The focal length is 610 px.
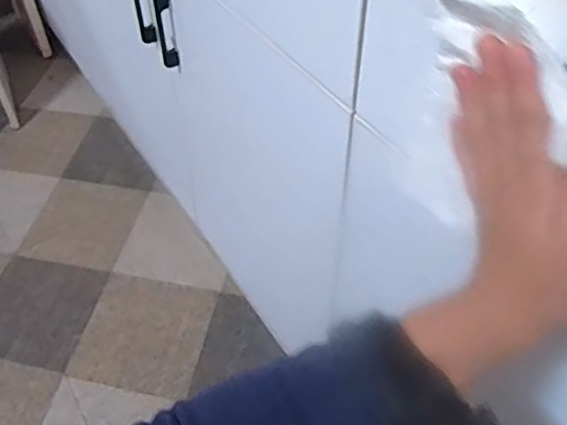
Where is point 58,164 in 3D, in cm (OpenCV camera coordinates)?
(-49.7, -10.5, 130.7)

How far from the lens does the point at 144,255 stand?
3.830 ft

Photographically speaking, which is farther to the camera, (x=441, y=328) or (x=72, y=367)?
(x=72, y=367)

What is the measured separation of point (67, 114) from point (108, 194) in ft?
0.97

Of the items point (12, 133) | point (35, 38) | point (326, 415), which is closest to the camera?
point (326, 415)

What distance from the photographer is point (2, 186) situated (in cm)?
126.3

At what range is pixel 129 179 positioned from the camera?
1321 millimetres

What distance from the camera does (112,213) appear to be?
123.1cm

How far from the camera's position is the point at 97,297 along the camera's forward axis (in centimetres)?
108.6

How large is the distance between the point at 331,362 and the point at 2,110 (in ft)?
4.32

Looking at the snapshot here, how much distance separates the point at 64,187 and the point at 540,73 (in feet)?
3.74

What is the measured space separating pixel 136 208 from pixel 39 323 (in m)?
0.31

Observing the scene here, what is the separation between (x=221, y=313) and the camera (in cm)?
105.1

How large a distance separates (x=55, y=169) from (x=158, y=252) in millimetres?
332

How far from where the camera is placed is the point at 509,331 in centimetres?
34.3

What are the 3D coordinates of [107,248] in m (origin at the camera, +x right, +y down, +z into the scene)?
(-0.347, 0.070, 1.178)

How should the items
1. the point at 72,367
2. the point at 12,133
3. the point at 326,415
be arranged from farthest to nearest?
1. the point at 12,133
2. the point at 72,367
3. the point at 326,415

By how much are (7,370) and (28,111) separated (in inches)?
28.08

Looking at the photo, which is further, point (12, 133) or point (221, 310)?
point (12, 133)

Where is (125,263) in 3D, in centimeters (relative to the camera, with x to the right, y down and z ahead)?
(-30.3, 9.7, 115.5)

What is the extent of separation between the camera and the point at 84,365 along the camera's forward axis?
3.325ft

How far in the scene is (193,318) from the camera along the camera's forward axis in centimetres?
105.1

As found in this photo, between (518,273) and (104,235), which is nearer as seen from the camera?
(518,273)
